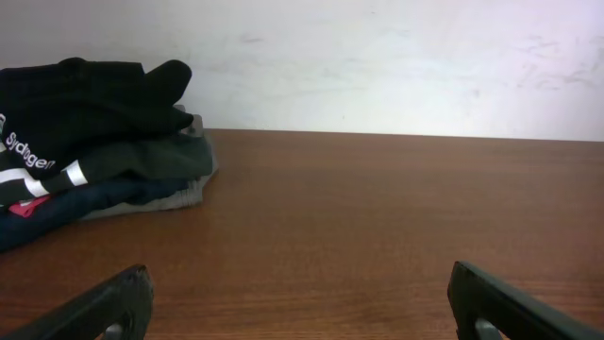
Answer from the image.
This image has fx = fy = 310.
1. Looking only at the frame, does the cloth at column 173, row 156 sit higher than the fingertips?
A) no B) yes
B
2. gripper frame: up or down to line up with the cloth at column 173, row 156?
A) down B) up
A
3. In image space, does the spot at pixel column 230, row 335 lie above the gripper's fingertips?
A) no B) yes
A
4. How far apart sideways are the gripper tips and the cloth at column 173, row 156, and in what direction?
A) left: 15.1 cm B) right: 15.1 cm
A
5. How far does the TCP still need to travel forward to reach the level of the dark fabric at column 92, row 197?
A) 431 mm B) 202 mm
B
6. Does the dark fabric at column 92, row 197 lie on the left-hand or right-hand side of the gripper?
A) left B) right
A
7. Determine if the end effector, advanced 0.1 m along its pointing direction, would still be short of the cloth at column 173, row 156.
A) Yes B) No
A
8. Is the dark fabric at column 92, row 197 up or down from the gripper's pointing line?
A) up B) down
B
